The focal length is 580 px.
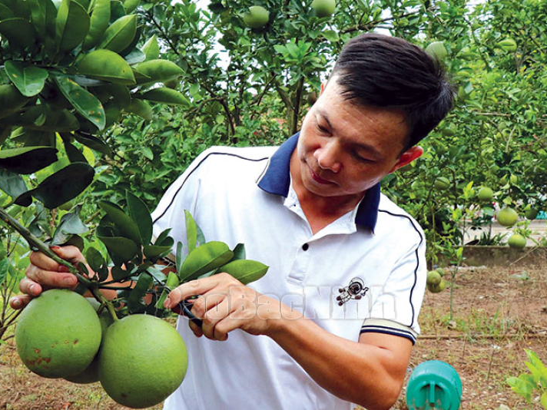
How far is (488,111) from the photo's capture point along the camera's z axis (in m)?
3.65

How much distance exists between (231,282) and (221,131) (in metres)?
2.09

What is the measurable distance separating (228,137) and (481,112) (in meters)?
1.56

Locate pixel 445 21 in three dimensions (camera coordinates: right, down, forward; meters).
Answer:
(0.80, -0.86, 2.73)

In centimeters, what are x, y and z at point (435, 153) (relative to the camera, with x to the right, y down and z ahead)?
(89, -28, 319)

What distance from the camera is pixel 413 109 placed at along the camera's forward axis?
4.44 feet

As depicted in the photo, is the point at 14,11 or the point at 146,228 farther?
the point at 146,228

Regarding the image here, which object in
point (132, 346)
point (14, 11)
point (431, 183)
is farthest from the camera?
point (431, 183)

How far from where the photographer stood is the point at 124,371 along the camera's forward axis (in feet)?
2.57

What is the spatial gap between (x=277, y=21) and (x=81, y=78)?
1826 millimetres

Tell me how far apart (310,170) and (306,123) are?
13 centimetres

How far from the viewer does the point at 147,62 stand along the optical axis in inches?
31.3

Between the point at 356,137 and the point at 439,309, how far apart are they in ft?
14.4

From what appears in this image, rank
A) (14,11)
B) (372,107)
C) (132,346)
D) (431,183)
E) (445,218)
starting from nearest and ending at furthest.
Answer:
(14,11) < (132,346) < (372,107) < (431,183) < (445,218)

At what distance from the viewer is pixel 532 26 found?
471 centimetres

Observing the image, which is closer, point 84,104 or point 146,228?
point 84,104

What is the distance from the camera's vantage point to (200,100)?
2.88 meters

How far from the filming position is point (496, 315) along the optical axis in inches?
180

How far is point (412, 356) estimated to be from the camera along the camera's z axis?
13.1ft

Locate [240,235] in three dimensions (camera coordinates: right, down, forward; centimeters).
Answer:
(-9, 8, 151)

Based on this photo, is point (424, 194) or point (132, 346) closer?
point (132, 346)

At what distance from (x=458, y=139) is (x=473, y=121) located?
52 centimetres

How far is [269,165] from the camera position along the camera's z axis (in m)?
1.58
